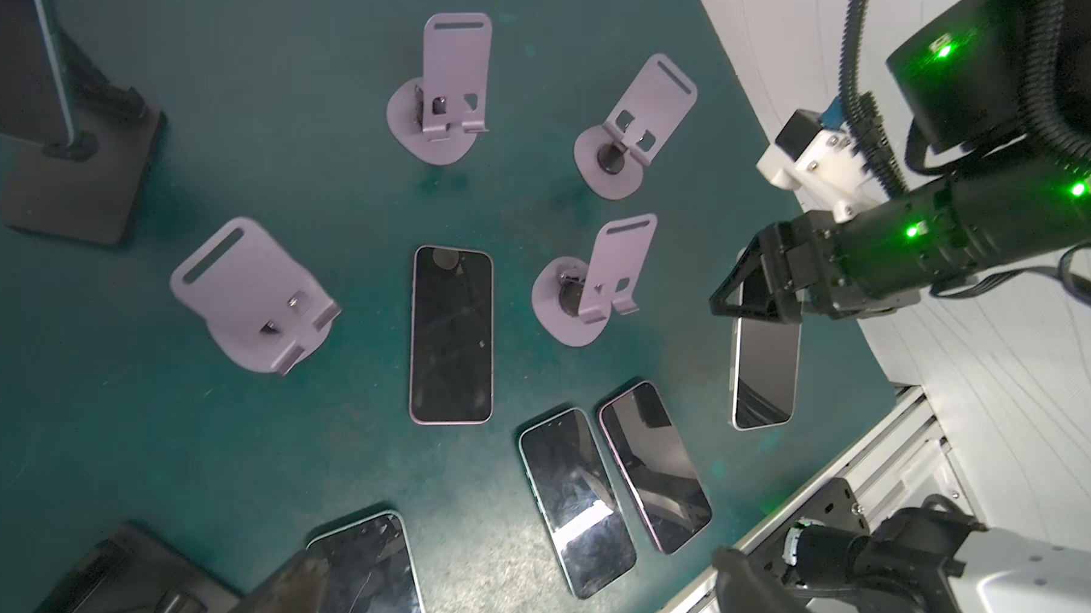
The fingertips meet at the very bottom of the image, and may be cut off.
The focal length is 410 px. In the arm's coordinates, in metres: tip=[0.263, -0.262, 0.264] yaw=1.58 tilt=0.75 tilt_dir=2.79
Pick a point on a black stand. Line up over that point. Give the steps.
Black stand: pixel (81, 185)
Where the gripper would land: (413, 483)
Error right in the picture ~ -0.244 m
Error up in the picture ~ 0.200 m
Picture right, in the arm's axes = (cos(yaw), sin(yaw)) = (cos(1.58), sin(1.58)) = (-0.009, 1.000)
Picture up, in the arm's axes = (-sin(yaw), cos(yaw)) = (-1.000, -0.009)
Move = error right * picture right + error up * picture up = -0.244 * (-0.009, 1.000) + 0.200 * (-1.000, -0.009) = (-0.198, -0.246) m
Target = tip + move = (0.263, -0.262) + (-0.198, -0.246) = (0.065, -0.508) m
Length of the move = sqrt((-0.198)**2 + (-0.246)**2) = 0.316 m
Lined up before moving (within 0.02 m)? 0.316 >= 0.02, so no
